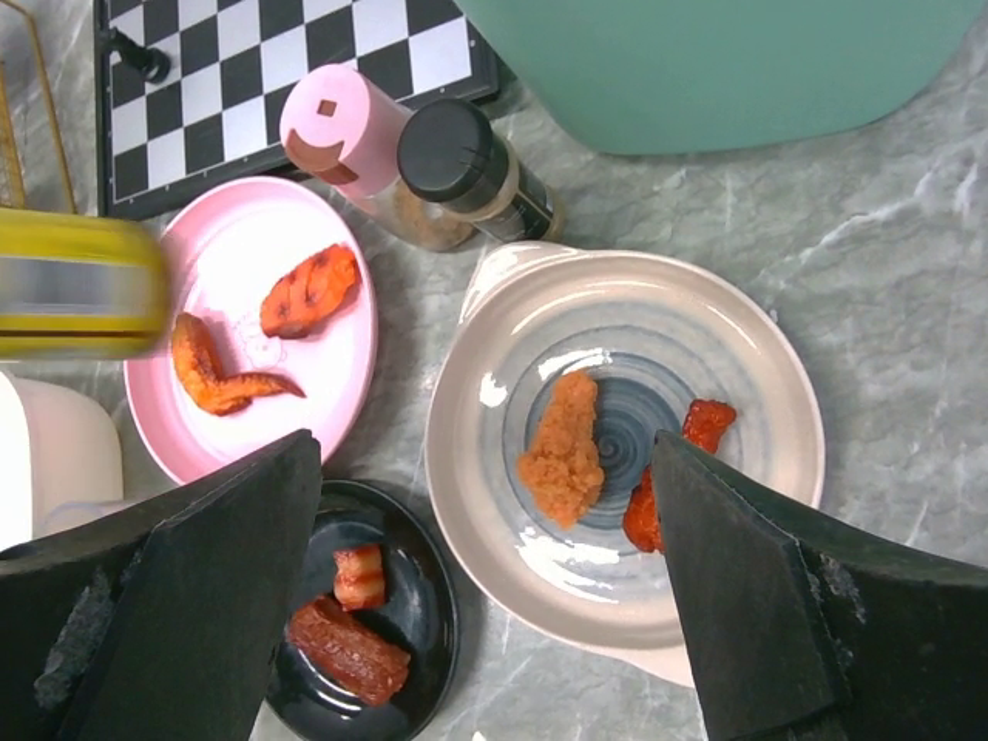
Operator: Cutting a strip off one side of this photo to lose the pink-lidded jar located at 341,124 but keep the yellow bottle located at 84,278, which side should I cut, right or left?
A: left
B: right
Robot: B
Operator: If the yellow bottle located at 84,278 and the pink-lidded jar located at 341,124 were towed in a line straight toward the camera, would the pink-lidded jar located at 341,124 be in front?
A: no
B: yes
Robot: A
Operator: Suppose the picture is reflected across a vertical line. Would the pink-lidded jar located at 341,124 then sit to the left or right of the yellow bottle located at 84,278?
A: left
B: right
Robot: A
